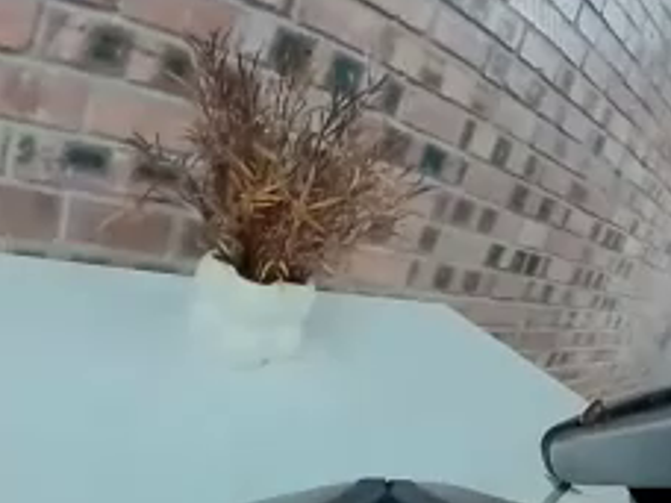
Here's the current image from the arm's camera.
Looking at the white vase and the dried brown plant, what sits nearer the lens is the dried brown plant.
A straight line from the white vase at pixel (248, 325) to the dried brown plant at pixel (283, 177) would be 12.7 centimetres long.
